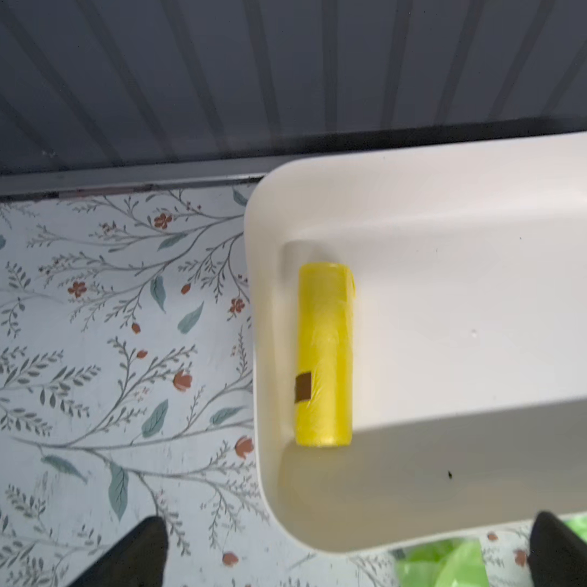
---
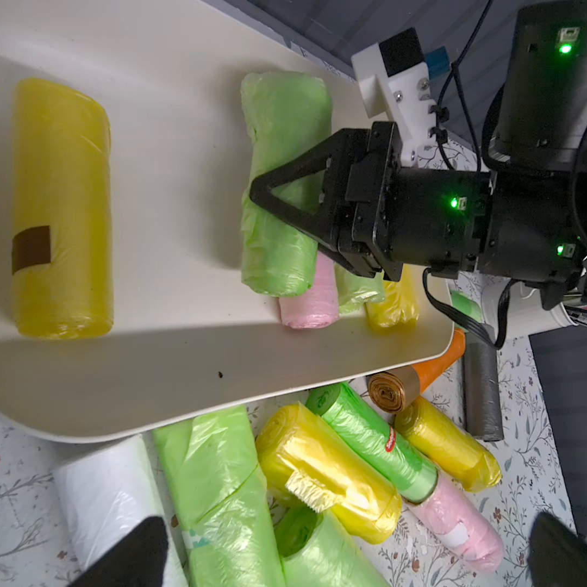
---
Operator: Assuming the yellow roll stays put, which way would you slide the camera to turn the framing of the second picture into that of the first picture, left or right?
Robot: Left
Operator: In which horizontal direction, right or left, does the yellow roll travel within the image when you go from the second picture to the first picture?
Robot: Right
